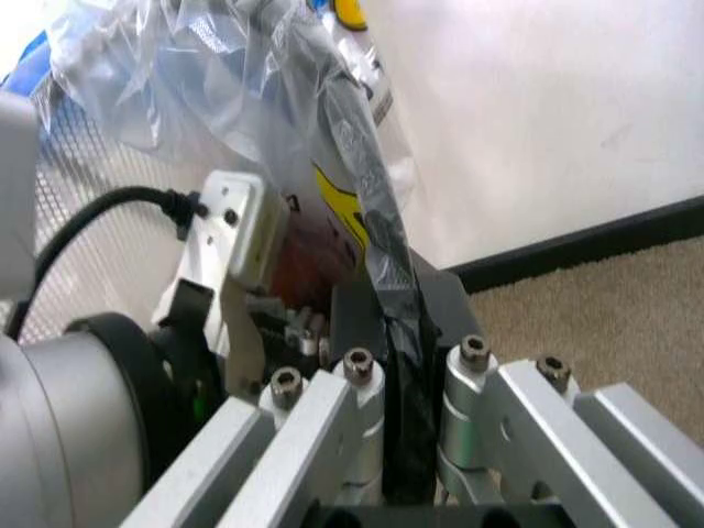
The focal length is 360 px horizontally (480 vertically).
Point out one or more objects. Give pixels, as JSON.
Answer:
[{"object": "bag", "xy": [380, 253]}]

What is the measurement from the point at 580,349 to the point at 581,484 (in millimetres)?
495

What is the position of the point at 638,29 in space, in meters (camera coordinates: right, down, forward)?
(0.289, -0.180, 0.350)

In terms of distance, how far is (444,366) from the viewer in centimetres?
8.8

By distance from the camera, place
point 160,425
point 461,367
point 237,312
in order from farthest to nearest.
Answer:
1. point 237,312
2. point 160,425
3. point 461,367

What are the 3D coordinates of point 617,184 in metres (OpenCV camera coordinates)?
(0.345, -0.082, 0.451)

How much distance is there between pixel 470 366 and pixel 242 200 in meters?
0.128

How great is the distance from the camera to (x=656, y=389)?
1.354 feet

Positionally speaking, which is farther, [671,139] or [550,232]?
[550,232]

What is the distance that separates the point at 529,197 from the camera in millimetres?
467

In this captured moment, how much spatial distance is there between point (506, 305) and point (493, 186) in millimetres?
152

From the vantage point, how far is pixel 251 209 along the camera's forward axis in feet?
0.575

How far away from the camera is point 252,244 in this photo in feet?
0.573

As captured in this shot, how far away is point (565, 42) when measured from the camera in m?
0.359

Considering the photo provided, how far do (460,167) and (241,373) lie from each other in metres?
0.363

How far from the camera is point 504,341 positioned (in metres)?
0.510

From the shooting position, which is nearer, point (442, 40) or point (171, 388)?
point (171, 388)

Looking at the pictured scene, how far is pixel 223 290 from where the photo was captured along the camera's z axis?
0.542 feet
